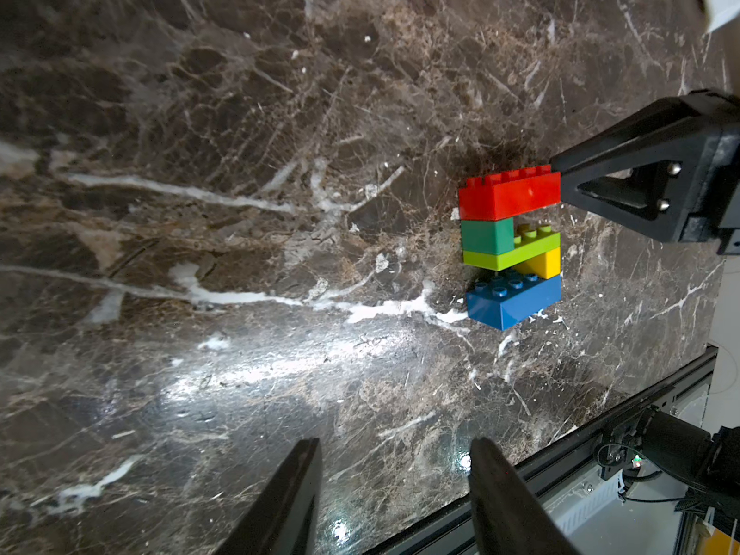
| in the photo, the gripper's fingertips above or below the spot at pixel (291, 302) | below |
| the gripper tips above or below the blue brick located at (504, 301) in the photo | below |
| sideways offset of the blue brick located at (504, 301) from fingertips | 0.07 m right |
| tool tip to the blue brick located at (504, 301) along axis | 0.11 m |
